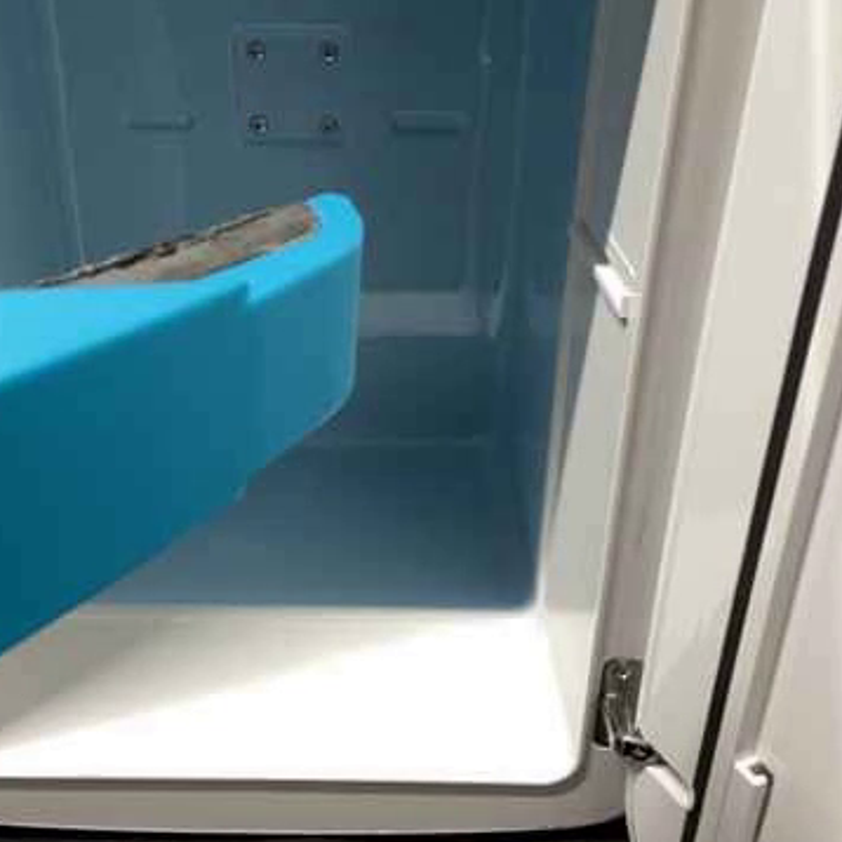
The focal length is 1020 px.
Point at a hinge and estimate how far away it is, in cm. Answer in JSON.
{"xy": [617, 732], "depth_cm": 30.5}
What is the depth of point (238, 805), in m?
0.334
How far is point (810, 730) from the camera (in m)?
0.244
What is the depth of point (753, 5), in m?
0.220
